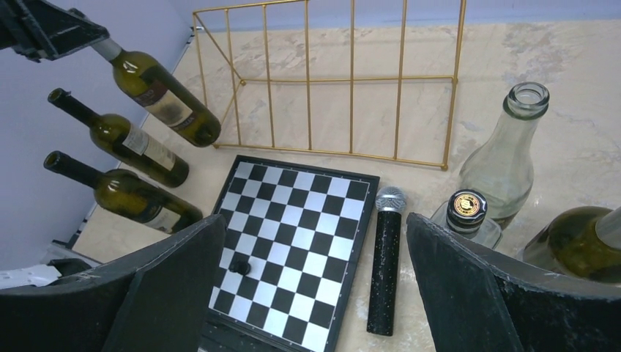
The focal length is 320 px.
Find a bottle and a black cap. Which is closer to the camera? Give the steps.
Bottle: pixel (128, 196), depth ≈ 51.2 cm
Black cap: pixel (466, 209), depth ≈ 25.1 cm
Compare the depths: 25.1 < 51.2
Answer: black cap
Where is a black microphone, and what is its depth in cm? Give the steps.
Position in the image: (391, 196)
Edge pixels: (373, 259), (398, 261)
Span in the image = √((398 − 373)² + (261 − 259)²) = 25 px
Physical span ≈ 3.8 cm
Distance from the camera = focal length × physical span ÷ span in the image = 320 × 3.8 ÷ 25 = 48.6 cm
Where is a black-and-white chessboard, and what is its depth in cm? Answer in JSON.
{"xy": [296, 208], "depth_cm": 58.9}
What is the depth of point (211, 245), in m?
0.133
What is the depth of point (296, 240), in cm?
56.3
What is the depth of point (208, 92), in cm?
84.4
